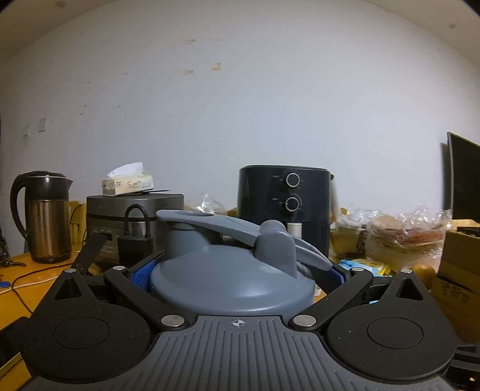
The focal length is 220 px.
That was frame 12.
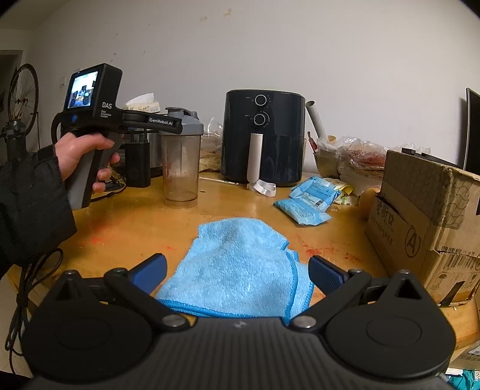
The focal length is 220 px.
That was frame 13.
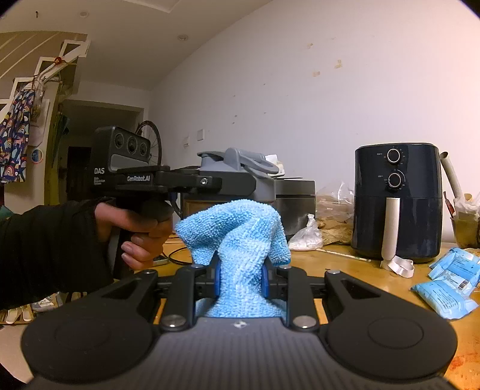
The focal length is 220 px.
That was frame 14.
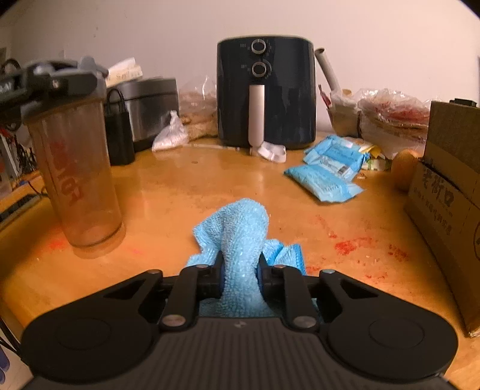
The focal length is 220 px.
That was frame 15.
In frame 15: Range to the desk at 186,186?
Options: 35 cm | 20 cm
35 cm
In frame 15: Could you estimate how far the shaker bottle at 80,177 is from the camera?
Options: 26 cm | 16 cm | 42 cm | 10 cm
16 cm
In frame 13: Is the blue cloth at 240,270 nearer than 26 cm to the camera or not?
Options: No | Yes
Yes
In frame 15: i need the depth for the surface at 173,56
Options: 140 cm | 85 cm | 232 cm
85 cm
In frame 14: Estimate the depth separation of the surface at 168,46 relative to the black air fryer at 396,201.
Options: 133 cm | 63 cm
133 cm
